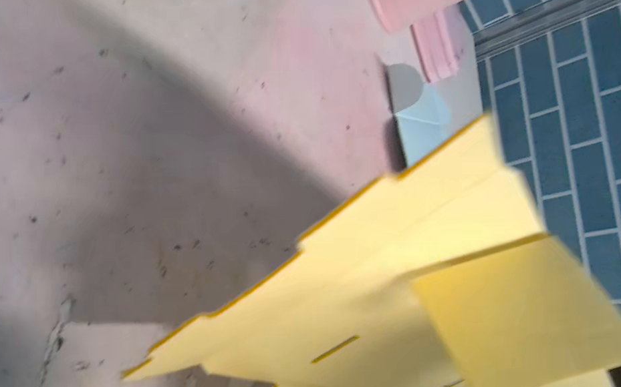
Let me know the depth of the point at (277, 85). 27.1 centimeters.
Would you say the point at (482, 79) or the point at (38, 223) is farther from the camera? The point at (482, 79).
Which is closer to where the photo was taken from, the point at (61, 161) or the point at (578, 199)? The point at (61, 161).
